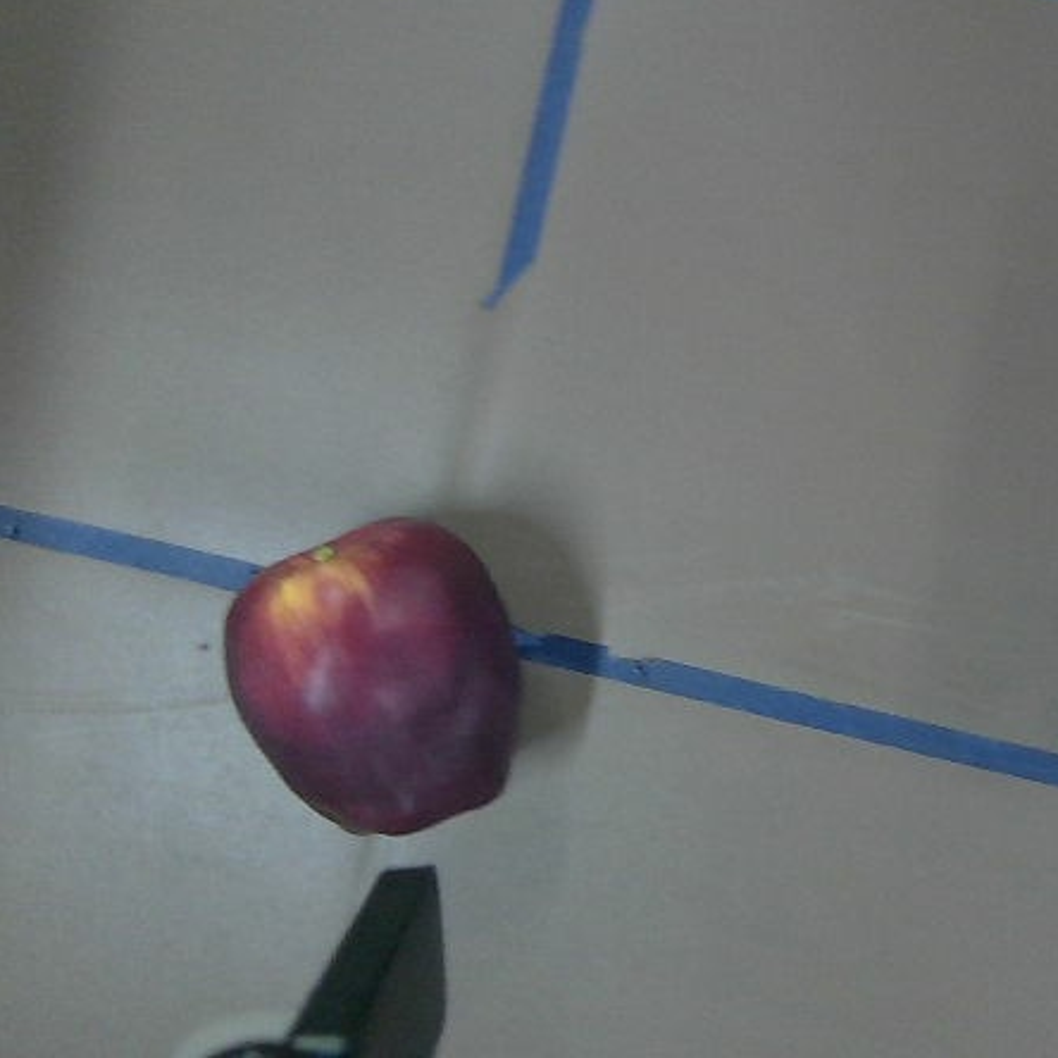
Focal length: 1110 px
The dark red apple has a depth from the camera of 11.2 in.
The width of the dark red apple is 2.8 in.
